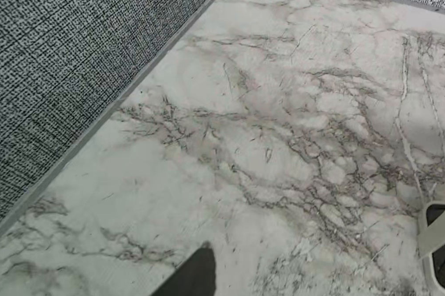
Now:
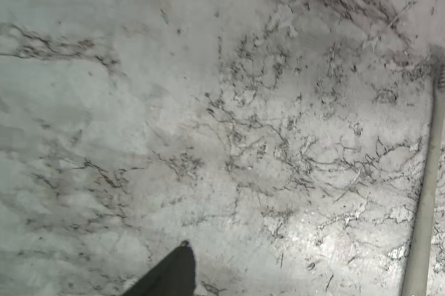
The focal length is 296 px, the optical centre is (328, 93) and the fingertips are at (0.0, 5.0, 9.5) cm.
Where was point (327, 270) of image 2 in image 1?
out of view
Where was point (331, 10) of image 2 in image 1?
[335, 245]
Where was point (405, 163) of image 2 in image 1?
out of view
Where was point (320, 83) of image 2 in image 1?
out of view
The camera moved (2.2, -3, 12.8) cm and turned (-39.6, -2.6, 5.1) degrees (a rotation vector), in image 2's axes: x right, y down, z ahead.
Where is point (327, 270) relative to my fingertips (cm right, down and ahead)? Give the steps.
Same point in image 1: out of view, so can't triangulate
Estimated depth ≈ 19.6 cm
Right of the camera ≈ -0.1 cm
Down from the camera ≈ 10.9 cm
From the fingertips = (right, down, depth) - fingertips = (-0.1, 10.9, 19.6) - (0.0, 5.0, 9.5) = (-0.1, 5.9, 10.1) cm
Between the fingers? no
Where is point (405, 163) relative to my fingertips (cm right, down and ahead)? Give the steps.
Same point in image 1: out of view, so can't triangulate
Estimated depth ≈ 19.3 cm
Right of the camera ≈ 5.0 cm
Down from the camera ≈ 4.3 cm
From the fingertips = (right, down, depth) - fingertips = (5.0, 4.3, 19.3) - (0.0, 5.0, 9.5) = (5.0, -0.7, 9.8) cm
Between the fingers? no
